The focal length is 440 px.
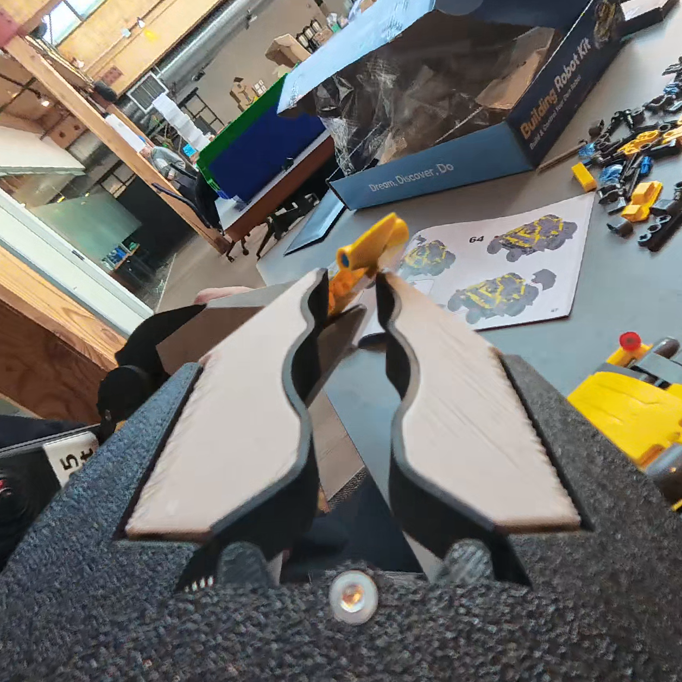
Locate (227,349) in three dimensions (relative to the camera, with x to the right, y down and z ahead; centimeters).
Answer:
(-2.5, 0.1, 9.9)

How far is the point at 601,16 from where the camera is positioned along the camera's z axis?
0.41m

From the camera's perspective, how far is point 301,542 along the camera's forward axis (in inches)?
11.11

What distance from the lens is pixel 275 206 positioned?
830 mm

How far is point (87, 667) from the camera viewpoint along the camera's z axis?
0.160 feet

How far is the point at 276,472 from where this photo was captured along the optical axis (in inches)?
2.84

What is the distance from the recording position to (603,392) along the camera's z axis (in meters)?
0.15

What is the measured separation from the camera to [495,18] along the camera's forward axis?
1.186 feet

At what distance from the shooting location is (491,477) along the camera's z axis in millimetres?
71

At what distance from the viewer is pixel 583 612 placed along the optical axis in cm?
5.4
